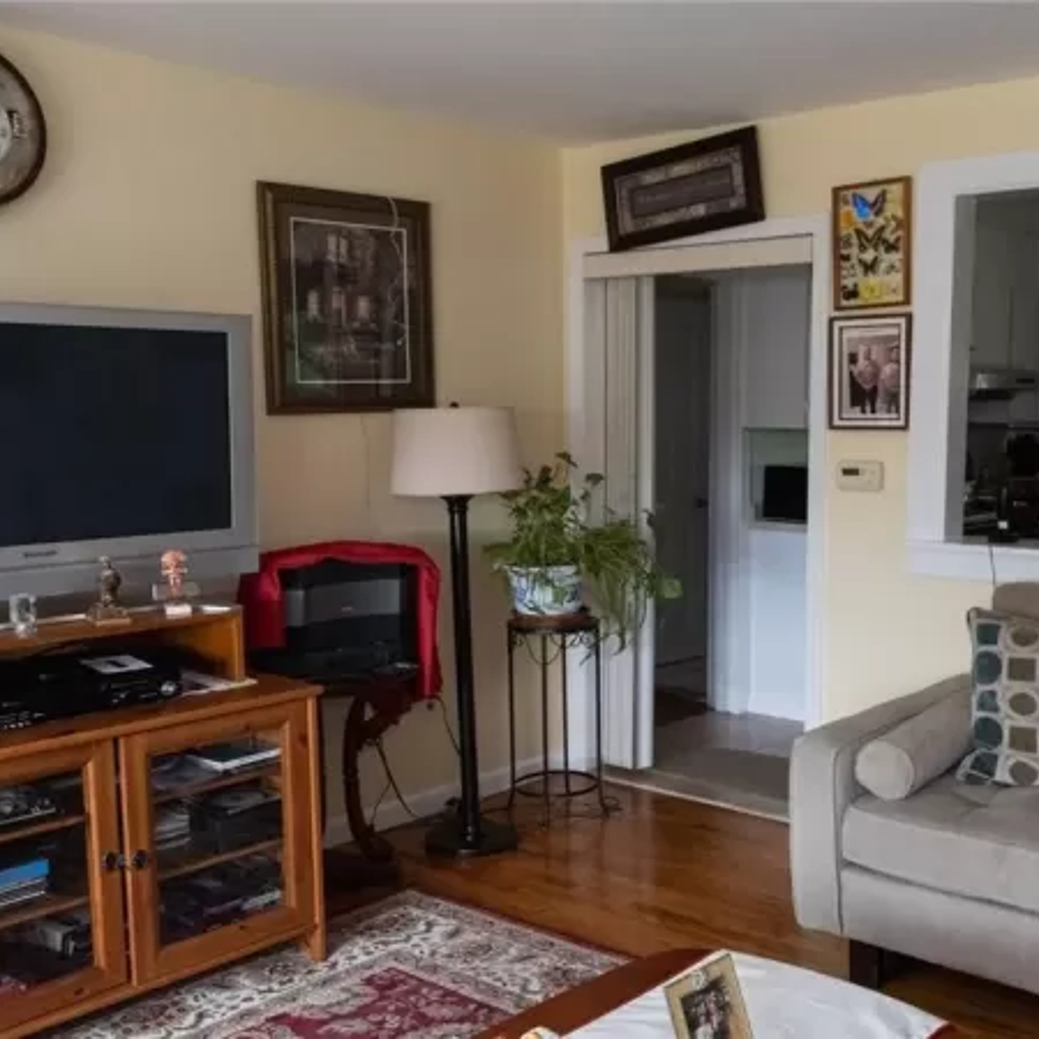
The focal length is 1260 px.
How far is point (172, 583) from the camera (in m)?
3.029
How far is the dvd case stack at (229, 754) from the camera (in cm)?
295.7
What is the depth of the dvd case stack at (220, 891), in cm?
297.1
